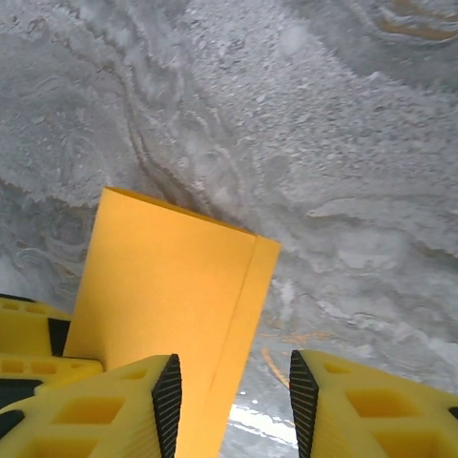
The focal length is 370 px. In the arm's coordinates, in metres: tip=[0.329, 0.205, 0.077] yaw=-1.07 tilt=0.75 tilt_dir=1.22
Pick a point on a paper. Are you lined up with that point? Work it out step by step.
Paper: pixel (163, 297)
Where the gripper would land if lowered vertically: (318, 331)
Error right in the image ≈ -0.066 m
Error up in the image ≈ 0.012 m
Image right, in the arm's axes = (cos(yaw), sin(yaw)) = (cos(-1.07), sin(-1.07)) = (0.480, -0.877)
Image up, in the arm's axes = (-sin(yaw), cos(yaw)) = (0.877, 0.480)
Move = error right × image right + error up × image up = -0.066 × (0.480, -0.877) + 0.012 × (0.877, 0.480) = (-0.021, 0.064) m
Goal = tip + move = (0.329, 0.205) + (-0.021, 0.064) = (0.308, 0.269) m
Distance to move = √((-0.021)² + 0.064²) = 0.067 m
Lined up (within 0.02 m)? 0.067 ≥ 0.02, so no
